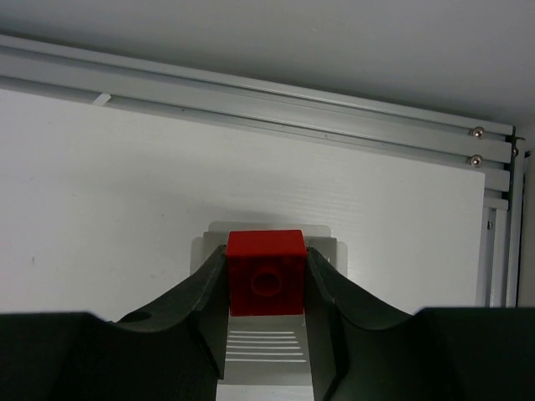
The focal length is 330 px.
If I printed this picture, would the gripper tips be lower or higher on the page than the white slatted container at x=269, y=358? higher
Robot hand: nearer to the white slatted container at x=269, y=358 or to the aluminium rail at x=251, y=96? the white slatted container
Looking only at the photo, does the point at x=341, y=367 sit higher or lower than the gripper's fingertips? lower
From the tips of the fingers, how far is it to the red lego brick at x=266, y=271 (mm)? 26mm
